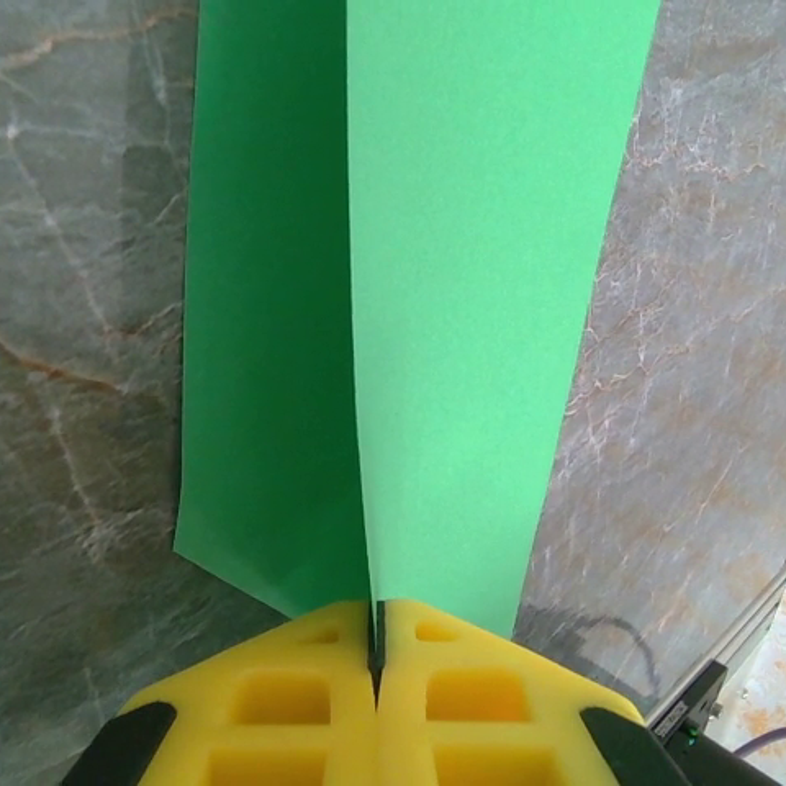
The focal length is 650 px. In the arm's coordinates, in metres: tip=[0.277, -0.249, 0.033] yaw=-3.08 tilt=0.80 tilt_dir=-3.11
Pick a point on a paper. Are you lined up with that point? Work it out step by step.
Paper: pixel (442, 216)
Where the gripper would land if lowered vertically: (293, 571)
Error right in the picture ≈ 0.036 m
Error up in the picture ≈ 0.051 m
Picture right, in the arm's axes = (cos(yaw), sin(yaw)) = (cos(-3.08), sin(-3.08)) = (-0.998, -0.062)
Picture up, in the arm's axes = (-sin(yaw), cos(yaw)) = (0.062, -0.998)
Move = error right · picture right + error up · picture up = 0.036 · (-0.998, -0.062) + 0.051 · (0.062, -0.998) = (-0.033, -0.053) m
Target = tip + move = (0.277, -0.249) + (-0.033, -0.053) = (0.244, -0.302) m
Distance to move = √((-0.033)² + (-0.053)²) = 0.062 m
Lined up (within 0.02 m)? 0.062 ≥ 0.02, so no
